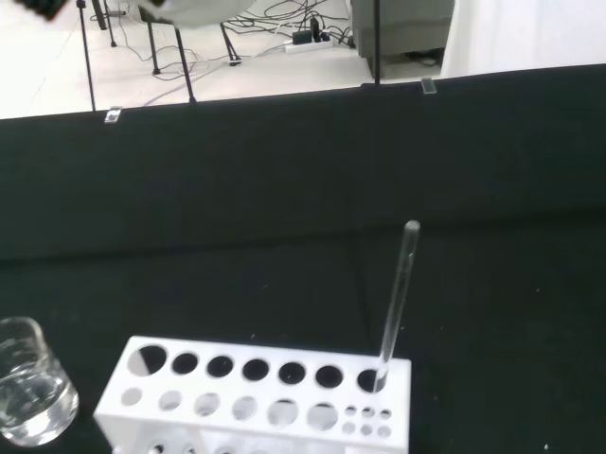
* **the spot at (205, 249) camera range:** 676 millimeters
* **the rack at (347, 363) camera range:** 443 millimeters
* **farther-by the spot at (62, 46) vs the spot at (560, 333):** 2279 millimeters
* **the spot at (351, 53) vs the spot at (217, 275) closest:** the spot at (217, 275)
